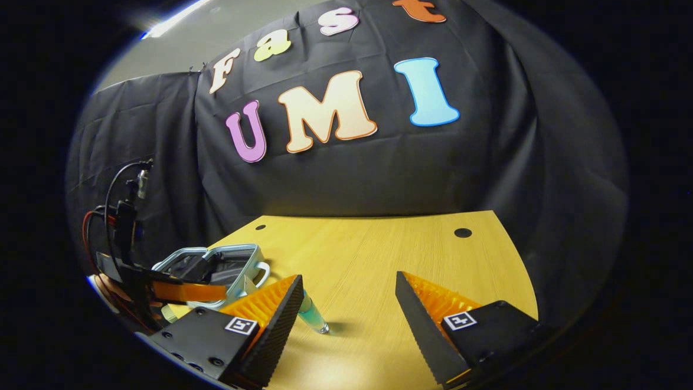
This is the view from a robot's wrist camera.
Input: How far away from the viewer does the green bottle located at (312, 316) sit? No need to be exact. Spell it out.
Output: twenty-four centimetres
Input: For my depth test, please say which of the spot at pixel (255, 102) and the suitcase located at (218, 269) is the farther object.
Output: the spot at pixel (255, 102)
Input: Let me know the depth of the spot at pixel (359, 77). No need to be exact. Spell it out.
Output: fifty-six centimetres
